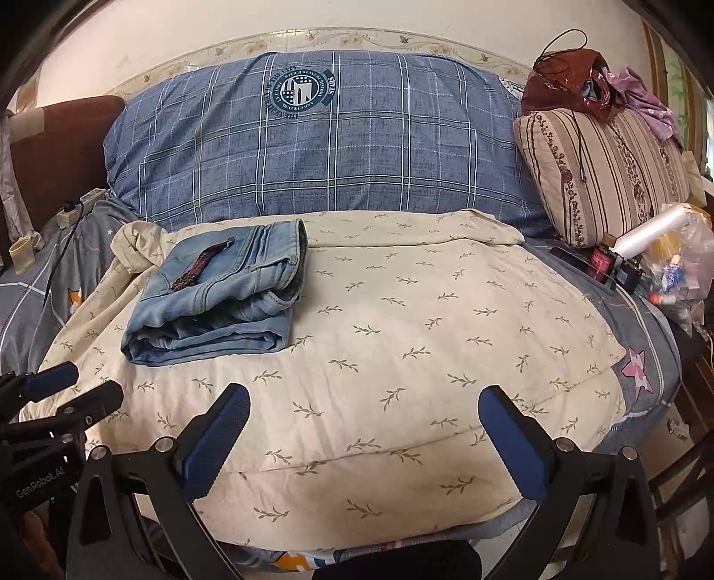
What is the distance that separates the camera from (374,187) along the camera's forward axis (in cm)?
56.4

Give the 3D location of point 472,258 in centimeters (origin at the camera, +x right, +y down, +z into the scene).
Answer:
(17.1, -7.6, 39.8)

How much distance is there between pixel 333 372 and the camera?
0.236 meters

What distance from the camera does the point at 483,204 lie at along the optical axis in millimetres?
598

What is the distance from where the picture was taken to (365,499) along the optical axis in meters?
0.160

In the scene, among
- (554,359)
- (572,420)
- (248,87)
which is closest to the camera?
(572,420)

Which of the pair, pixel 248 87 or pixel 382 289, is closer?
pixel 382 289

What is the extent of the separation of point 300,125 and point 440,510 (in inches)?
26.45

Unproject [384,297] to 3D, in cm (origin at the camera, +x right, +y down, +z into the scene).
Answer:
(2.8, -1.2, 32.3)

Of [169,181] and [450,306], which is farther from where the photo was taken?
[169,181]

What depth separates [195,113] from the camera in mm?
447

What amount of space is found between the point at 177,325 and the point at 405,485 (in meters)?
0.242

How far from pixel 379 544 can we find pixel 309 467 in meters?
0.078

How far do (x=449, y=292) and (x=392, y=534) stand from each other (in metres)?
0.270

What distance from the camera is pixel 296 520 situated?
14.5 centimetres

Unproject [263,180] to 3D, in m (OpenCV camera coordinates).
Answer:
(-0.208, -0.273, 0.527)

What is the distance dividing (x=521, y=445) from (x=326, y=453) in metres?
0.149

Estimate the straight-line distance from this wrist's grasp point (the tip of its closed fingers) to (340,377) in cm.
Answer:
10.7

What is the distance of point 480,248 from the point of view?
428 millimetres

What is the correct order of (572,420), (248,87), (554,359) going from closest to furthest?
1. (572,420)
2. (554,359)
3. (248,87)

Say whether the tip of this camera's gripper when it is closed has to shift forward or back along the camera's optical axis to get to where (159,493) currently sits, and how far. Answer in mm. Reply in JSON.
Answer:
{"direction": "back", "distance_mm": 87}

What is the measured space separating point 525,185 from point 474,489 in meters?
0.706

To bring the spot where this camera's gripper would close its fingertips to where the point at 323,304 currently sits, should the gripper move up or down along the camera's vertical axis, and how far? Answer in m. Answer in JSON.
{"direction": "up", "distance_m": 0.040}

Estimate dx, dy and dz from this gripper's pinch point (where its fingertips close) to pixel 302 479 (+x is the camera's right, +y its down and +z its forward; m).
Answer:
(-0.042, 0.086, 0.038)

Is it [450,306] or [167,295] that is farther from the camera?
[450,306]

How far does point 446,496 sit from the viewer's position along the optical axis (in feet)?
0.523

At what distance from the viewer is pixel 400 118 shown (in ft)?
1.688
